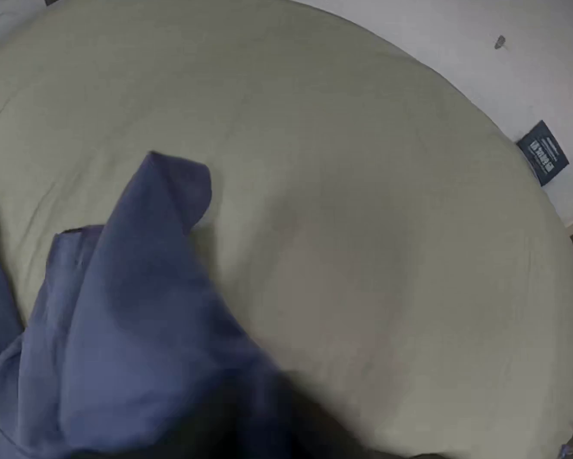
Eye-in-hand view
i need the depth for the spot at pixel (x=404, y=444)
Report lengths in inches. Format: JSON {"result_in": 4.5}
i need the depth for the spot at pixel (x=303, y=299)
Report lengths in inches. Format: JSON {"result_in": 5.5}
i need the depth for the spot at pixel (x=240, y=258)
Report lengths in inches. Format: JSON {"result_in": 5.5}
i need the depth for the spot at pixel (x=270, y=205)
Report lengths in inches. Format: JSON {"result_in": 6.3}
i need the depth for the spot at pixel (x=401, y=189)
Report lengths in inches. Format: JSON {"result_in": 7.8}
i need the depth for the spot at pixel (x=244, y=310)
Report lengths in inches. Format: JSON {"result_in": 5.1}
